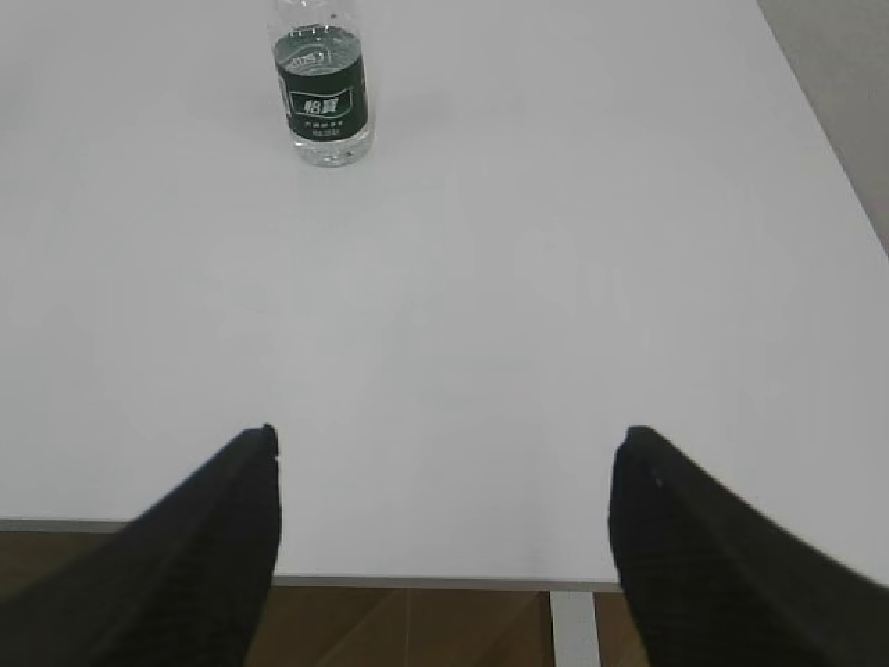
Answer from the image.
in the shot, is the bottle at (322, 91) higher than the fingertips Yes.
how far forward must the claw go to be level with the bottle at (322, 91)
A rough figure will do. 39 centimeters.
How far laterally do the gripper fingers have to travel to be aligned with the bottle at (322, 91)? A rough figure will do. My estimate is 7 centimeters to the left.
